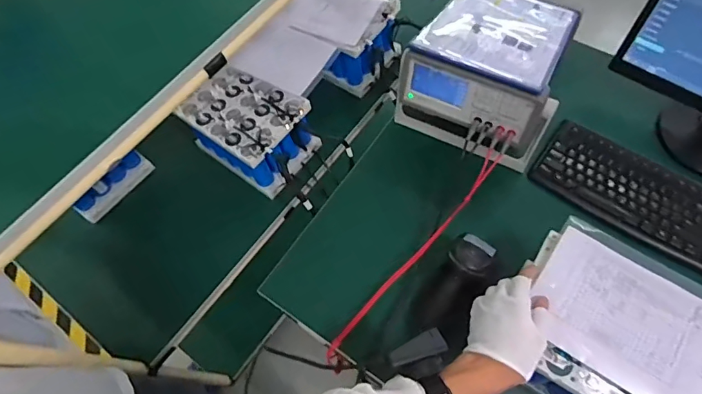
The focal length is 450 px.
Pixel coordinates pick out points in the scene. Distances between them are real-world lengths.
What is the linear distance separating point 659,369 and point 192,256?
0.966 meters

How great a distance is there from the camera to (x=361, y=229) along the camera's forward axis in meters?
0.811

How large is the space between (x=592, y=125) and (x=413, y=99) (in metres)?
0.413

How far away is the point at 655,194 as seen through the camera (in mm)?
742

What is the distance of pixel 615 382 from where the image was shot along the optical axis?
0.521 metres

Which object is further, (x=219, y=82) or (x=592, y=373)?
(x=219, y=82)

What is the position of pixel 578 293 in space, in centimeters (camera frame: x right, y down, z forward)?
(28.7, 12.1, 55.1)

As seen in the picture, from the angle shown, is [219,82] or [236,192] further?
[236,192]

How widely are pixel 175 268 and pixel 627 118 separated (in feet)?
3.401

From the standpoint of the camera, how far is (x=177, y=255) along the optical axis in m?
1.092

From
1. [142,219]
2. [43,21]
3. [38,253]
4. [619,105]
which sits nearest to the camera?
[43,21]

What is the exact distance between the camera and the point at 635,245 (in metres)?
0.736

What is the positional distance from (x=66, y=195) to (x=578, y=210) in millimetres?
768

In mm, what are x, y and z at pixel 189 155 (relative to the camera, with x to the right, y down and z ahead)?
(-387, -102, 1094)

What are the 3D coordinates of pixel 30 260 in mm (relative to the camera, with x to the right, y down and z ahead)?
(-642, 126, 932)

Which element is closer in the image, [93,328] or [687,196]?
[687,196]

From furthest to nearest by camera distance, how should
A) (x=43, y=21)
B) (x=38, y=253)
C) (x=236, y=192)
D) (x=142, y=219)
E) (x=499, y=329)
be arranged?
(x=236, y=192), (x=142, y=219), (x=38, y=253), (x=43, y=21), (x=499, y=329)

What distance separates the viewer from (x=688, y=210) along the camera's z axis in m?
0.725

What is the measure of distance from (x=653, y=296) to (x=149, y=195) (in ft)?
3.261

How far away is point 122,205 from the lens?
102.5 cm

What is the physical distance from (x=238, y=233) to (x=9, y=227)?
692 mm

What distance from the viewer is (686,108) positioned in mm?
759

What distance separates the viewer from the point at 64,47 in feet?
2.223
